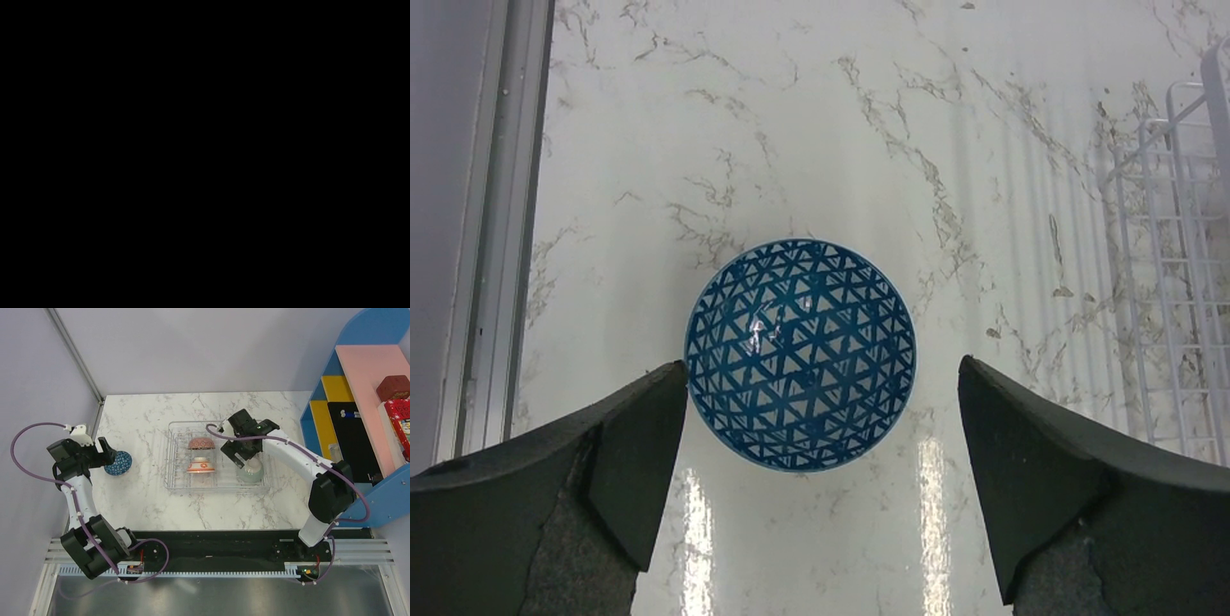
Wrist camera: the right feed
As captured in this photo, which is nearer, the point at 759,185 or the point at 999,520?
the point at 999,520

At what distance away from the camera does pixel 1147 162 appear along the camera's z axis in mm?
354

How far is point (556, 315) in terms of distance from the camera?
0.291m

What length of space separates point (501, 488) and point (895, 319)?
221 mm

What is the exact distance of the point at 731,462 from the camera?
0.293 meters

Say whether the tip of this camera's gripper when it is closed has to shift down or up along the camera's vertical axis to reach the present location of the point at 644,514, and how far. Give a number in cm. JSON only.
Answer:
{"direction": "down", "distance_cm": 2.9}

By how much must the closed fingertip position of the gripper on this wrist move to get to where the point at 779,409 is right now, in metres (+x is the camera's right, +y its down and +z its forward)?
(-0.026, 0.038, 0.138)

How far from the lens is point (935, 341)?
0.327 meters

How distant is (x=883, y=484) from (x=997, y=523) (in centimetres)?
19.6

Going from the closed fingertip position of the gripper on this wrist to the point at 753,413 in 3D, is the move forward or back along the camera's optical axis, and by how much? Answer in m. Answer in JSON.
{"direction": "forward", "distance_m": 0.130}

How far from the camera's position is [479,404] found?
1.018 ft

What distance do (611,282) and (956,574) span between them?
0.272m

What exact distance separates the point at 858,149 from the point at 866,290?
0.117 meters

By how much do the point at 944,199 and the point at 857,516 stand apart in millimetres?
214

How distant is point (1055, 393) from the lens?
33.4 cm

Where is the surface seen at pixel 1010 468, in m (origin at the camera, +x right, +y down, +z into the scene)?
(0.039, 0.034, 0.107)

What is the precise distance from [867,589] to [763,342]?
157 mm

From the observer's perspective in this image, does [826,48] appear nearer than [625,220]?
No

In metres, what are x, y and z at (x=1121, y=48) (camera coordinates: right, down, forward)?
(0.235, -0.209, 0.397)

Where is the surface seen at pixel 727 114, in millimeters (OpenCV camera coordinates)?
(-65, -128, 330)

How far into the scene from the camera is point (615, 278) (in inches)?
11.79

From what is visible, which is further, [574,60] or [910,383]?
[574,60]

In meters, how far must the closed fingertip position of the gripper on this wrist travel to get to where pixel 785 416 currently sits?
0.145

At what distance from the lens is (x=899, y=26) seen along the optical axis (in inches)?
14.36

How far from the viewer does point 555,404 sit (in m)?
0.283

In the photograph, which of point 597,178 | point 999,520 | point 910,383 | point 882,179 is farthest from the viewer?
point 882,179

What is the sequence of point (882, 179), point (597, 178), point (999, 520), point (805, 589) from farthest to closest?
point (882, 179), point (597, 178), point (805, 589), point (999, 520)
